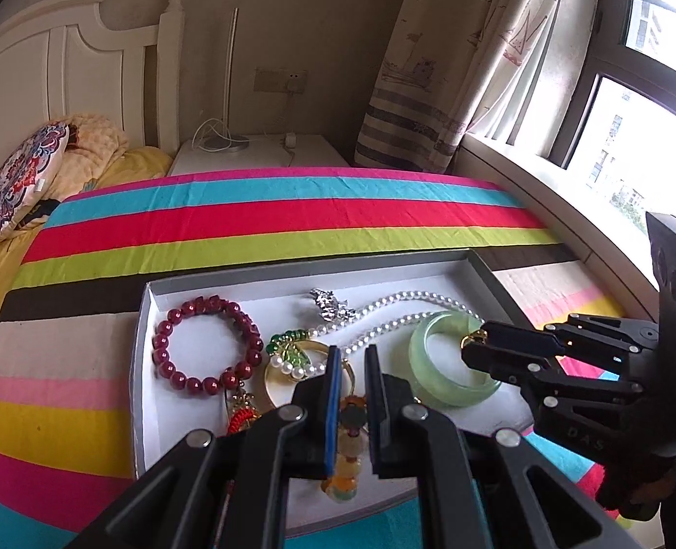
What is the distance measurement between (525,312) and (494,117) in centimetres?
58.6

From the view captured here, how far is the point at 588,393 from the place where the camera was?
0.096 m

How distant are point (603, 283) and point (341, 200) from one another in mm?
456

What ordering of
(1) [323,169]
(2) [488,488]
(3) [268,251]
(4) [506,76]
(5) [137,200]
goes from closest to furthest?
(2) [488,488], (3) [268,251], (5) [137,200], (1) [323,169], (4) [506,76]

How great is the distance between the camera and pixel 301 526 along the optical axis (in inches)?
4.03

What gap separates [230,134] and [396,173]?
0.731 metres

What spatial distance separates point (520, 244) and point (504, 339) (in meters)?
0.286

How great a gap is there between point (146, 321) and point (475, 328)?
24.6 centimetres

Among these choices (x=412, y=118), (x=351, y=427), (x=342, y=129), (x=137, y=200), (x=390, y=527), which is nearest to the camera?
(x=351, y=427)

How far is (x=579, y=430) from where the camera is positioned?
8.1 cm

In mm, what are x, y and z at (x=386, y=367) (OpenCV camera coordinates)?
(34, 66, 203)

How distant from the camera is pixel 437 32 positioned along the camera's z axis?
0.584m

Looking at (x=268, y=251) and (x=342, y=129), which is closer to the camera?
(x=268, y=251)

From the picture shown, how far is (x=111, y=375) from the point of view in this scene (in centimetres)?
16.0

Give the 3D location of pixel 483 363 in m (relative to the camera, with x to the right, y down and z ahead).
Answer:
(0.084, 0.052, 0.154)

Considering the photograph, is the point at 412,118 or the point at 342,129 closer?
the point at 412,118

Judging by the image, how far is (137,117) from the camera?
733 millimetres

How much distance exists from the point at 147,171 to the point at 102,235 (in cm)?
56.1

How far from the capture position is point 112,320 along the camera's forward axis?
0.629 feet

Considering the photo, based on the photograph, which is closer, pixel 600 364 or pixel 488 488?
pixel 488 488

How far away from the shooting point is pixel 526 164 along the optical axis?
550 mm

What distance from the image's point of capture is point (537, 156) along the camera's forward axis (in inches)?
28.18

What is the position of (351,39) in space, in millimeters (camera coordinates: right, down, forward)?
(35, -814, 804)
